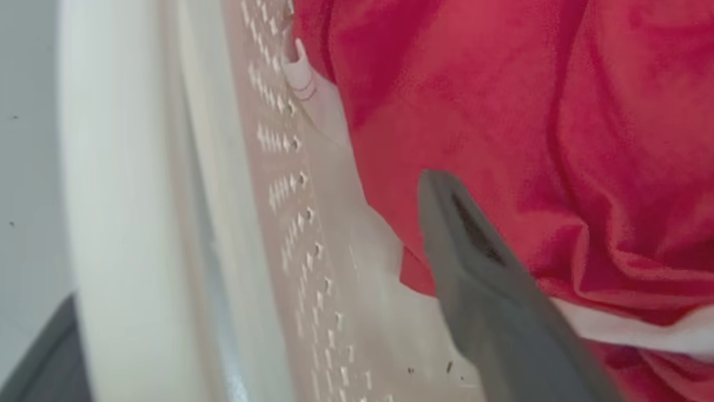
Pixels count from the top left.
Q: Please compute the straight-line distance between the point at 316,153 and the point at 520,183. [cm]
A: 6.0 centimeters
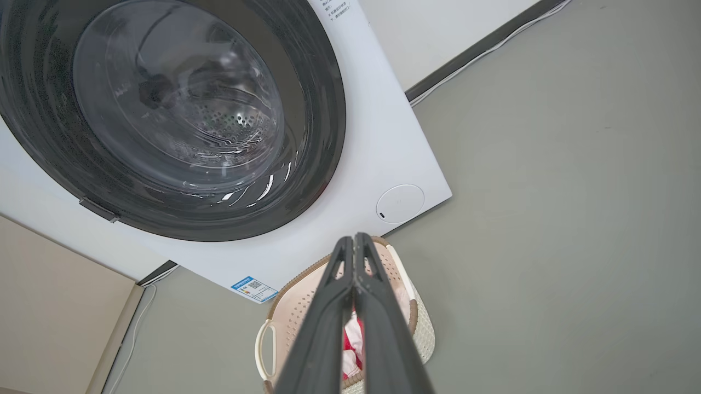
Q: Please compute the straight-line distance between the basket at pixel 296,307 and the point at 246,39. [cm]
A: 48.3 centimeters
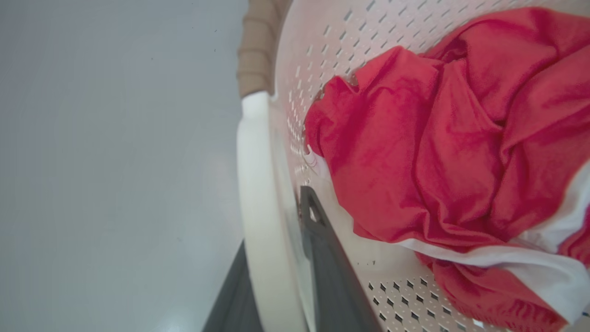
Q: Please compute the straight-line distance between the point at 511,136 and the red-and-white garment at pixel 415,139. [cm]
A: 5.8 centimeters
